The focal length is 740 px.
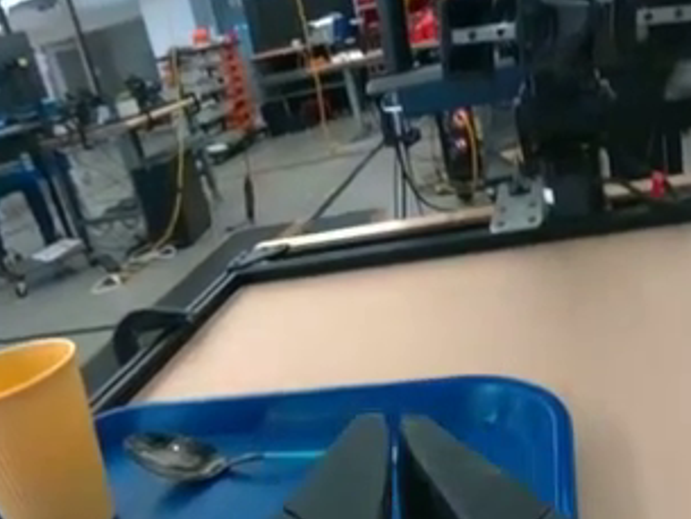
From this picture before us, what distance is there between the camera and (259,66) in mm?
5056

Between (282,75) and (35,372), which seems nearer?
(35,372)

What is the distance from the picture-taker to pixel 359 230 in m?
0.744

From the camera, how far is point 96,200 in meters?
4.539

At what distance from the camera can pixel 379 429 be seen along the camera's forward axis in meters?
0.098

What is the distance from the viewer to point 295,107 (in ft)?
16.823

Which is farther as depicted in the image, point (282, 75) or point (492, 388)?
point (282, 75)

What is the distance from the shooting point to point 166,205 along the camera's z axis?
4.015m

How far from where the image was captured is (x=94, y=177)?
459.6cm

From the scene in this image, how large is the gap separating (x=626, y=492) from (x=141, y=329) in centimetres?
44.7

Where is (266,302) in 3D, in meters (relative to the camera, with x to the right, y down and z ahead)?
(-0.072, 0.039, 0.657)

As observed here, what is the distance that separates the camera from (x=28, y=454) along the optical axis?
1.218 ft

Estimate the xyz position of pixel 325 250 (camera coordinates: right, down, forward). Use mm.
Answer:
(-21, -8, 730)

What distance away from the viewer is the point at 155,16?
5153mm

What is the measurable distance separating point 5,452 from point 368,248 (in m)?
0.389

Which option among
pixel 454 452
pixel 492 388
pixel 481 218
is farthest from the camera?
pixel 481 218

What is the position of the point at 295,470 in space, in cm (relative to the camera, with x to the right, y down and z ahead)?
(-2.8, 11.7, 40.1)

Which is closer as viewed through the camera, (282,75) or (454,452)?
(454,452)

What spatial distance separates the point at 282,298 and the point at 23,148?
3.920 metres

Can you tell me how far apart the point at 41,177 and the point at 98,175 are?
42.0cm

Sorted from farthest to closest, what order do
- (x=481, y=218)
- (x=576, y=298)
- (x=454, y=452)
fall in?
(x=481, y=218) → (x=576, y=298) → (x=454, y=452)

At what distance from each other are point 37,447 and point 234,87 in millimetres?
4854

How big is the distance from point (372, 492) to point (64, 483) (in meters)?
0.356
